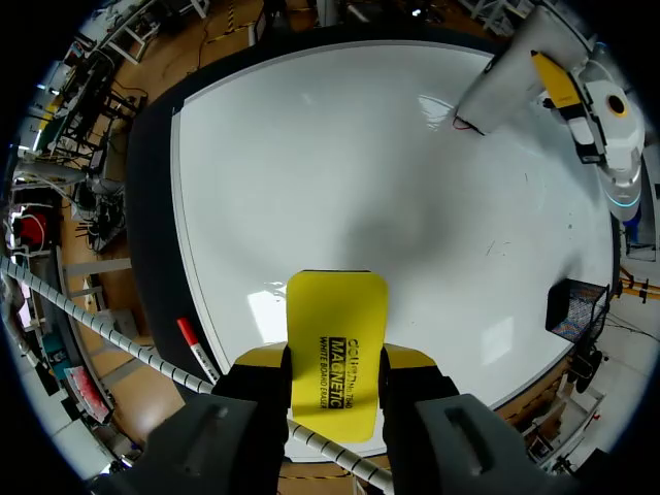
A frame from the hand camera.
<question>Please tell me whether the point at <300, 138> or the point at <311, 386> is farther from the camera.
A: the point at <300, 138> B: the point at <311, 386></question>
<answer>A</answer>
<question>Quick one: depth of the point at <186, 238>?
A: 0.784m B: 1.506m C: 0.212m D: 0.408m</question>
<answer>C</answer>
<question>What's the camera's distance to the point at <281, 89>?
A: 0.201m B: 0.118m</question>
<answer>A</answer>
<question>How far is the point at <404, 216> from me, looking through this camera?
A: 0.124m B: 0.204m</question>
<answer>B</answer>
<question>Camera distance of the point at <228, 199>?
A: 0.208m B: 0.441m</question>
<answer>A</answer>
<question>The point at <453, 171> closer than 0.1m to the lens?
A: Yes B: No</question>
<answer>B</answer>
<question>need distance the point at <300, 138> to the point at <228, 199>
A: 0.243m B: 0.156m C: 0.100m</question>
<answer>C</answer>
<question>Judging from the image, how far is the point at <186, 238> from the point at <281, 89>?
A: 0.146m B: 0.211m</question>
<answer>B</answer>
